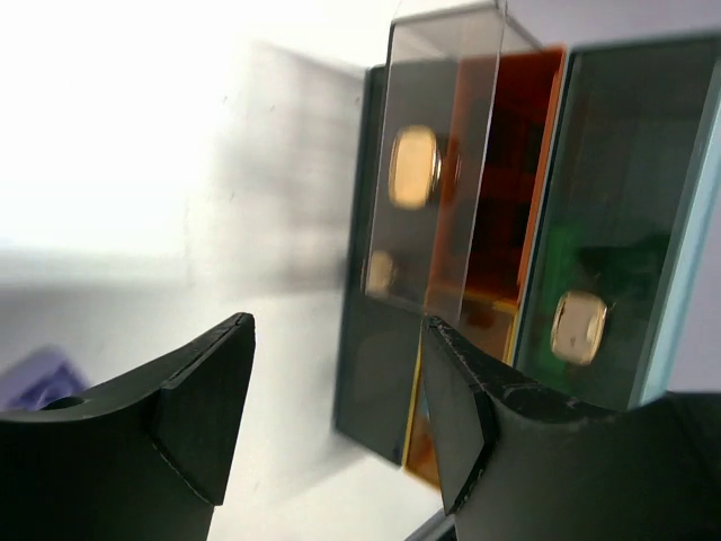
Pick the nearer of the point at <263, 384> and the point at <550, 256>.
the point at <550, 256>
How much is the distance from the point at <550, 256> to the point at <533, 413>?
239 mm
Say the depth of the point at <42, 363>.
222 mm
Guess how far the point at <482, 496> is from the lens.
79 mm
distance camera the point at <96, 212>
232 mm
Measure the point at <42, 363> to the point at <96, 212>, straight line.
82 mm
From where the camera stands, is the point at <165, 317> or the point at <533, 413> closer?
the point at <533, 413>
